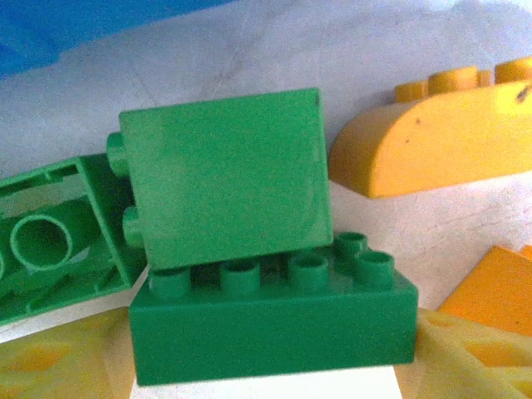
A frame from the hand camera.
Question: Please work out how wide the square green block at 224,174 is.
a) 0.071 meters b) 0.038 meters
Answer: b) 0.038 meters

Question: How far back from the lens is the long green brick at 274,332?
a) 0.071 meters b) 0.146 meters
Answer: a) 0.071 meters

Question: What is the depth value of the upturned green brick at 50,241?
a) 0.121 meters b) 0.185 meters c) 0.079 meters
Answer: c) 0.079 meters

